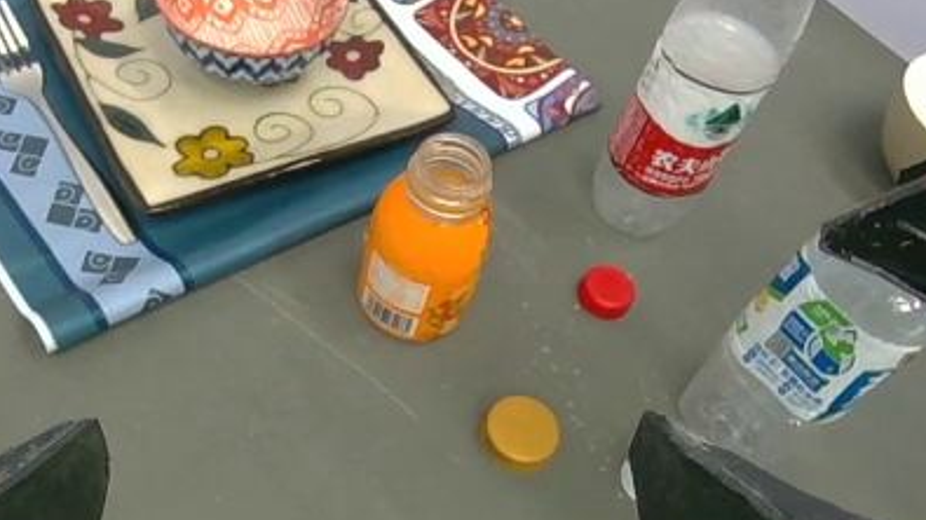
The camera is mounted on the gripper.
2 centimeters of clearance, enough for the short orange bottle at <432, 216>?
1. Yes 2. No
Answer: 2.
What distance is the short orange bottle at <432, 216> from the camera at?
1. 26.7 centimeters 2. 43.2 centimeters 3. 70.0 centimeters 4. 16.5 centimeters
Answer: 2.
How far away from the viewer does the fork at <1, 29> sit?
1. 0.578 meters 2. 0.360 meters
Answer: 1.
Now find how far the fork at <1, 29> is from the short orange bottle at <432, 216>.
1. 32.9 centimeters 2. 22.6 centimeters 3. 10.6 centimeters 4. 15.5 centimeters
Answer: 1.
